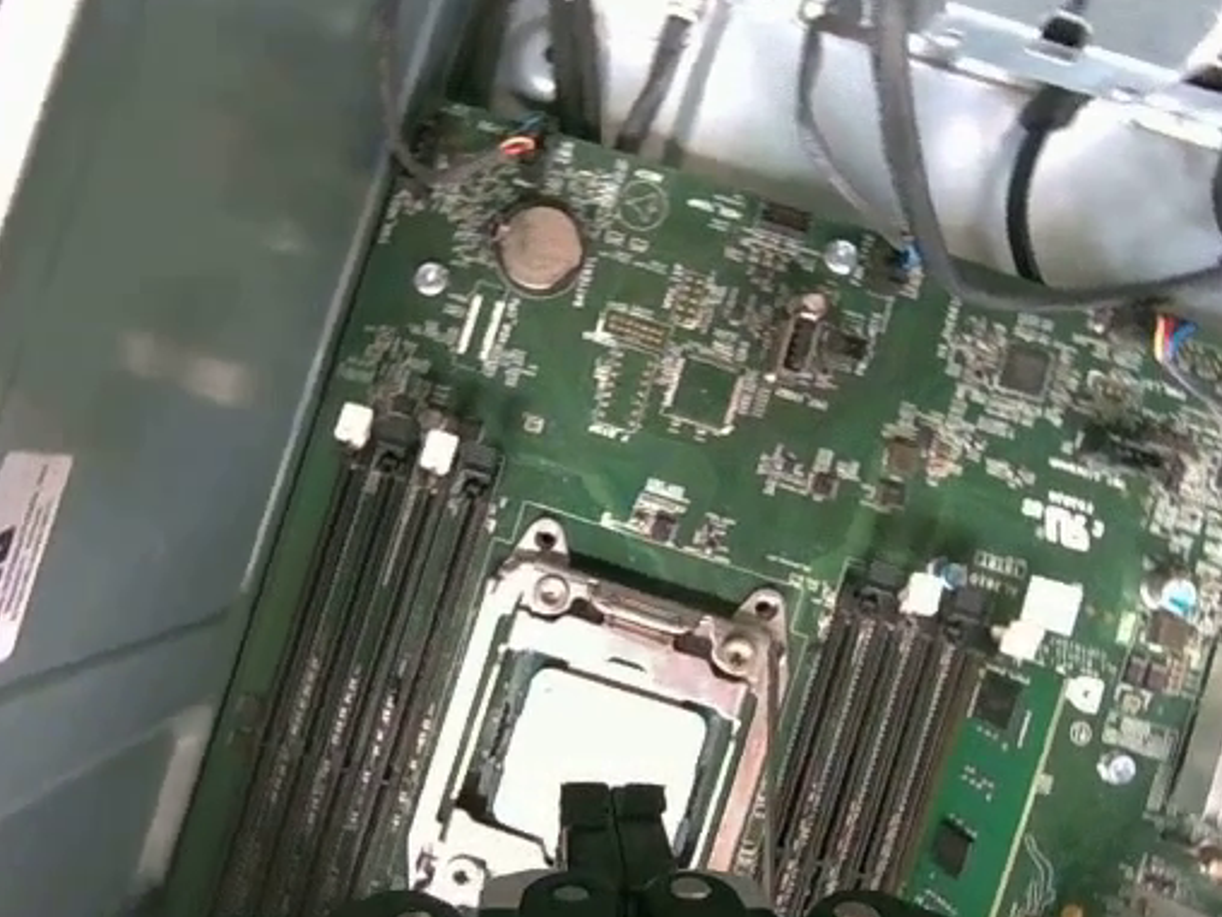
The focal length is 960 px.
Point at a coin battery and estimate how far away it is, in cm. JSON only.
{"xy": [542, 241], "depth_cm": 23.0}
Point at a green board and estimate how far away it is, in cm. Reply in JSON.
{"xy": [756, 376], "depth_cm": 23.4}
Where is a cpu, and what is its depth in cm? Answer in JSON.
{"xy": [600, 740], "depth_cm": 22.2}
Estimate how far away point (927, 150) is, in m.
0.25
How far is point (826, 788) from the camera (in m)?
0.23
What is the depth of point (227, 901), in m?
0.23
